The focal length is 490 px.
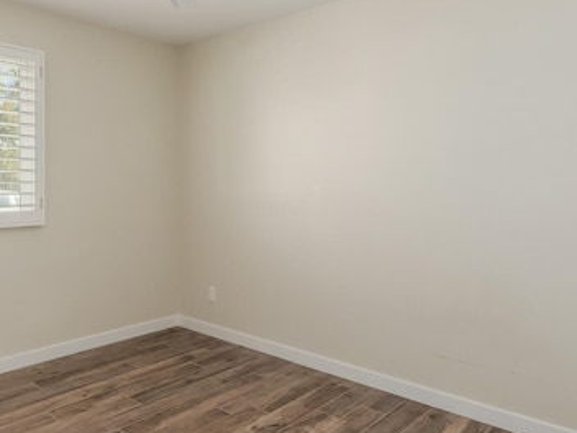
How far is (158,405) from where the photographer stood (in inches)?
117

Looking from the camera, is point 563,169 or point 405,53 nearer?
point 563,169

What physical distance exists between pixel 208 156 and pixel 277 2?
148 cm

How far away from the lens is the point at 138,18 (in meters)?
3.62

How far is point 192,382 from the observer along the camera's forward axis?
10.9ft

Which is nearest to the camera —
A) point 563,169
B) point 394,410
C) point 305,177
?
point 563,169

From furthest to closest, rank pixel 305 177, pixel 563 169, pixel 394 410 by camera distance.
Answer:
1. pixel 305 177
2. pixel 394 410
3. pixel 563 169

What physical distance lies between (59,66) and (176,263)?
1.99 m

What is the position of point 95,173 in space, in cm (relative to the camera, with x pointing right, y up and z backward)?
(-157, 36, -387)

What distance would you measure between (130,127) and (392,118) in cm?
224

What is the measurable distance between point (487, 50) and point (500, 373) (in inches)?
70.4

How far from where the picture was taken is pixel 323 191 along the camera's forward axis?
351 centimetres

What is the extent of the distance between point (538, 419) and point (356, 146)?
1.85 metres

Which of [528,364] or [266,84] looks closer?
[528,364]

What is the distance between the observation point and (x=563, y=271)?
2582mm

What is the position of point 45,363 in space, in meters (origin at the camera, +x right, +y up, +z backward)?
(-1.81, -1.08, -3.59)

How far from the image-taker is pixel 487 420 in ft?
9.43

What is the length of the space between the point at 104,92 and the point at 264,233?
175cm

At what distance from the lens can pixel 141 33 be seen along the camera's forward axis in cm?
399

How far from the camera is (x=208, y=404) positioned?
302 centimetres

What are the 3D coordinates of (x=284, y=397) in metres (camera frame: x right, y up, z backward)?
(-0.03, -1.13, -3.14)

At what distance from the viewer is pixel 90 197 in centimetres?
385

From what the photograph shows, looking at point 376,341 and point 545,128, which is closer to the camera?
point 545,128
